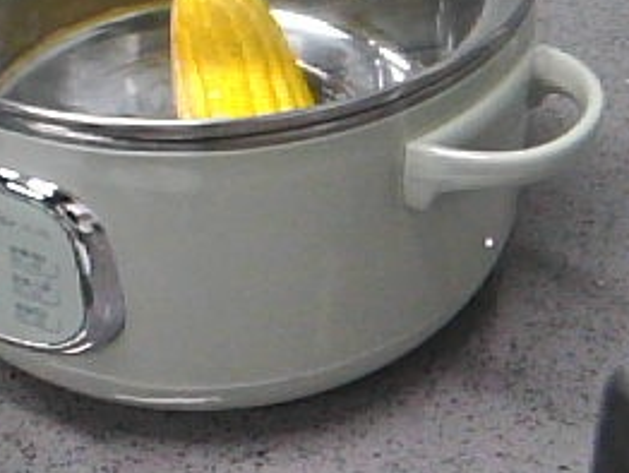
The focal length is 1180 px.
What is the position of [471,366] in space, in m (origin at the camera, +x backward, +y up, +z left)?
(-0.451, -0.048, -0.058)

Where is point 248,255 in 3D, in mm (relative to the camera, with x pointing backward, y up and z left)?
(-355, -6, 20)

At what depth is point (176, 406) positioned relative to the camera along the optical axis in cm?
39.9

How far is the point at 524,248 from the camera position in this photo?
1.639ft

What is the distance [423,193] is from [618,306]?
15.1 centimetres

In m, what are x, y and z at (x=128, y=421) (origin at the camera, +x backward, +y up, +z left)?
(-0.426, -0.067, 0.067)

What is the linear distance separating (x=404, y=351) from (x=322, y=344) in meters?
0.04

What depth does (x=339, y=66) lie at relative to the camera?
0.50 metres

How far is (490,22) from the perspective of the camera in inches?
14.90

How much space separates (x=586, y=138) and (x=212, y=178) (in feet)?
0.37

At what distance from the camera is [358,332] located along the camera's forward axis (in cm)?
39.4

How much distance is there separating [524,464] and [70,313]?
0.546 feet

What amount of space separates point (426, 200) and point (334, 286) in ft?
0.13

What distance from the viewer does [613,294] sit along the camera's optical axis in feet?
1.58

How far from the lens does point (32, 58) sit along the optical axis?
0.49 metres

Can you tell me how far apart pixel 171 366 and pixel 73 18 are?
19.0cm

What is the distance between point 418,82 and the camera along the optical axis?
1.133ft

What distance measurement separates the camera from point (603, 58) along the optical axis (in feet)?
1.98
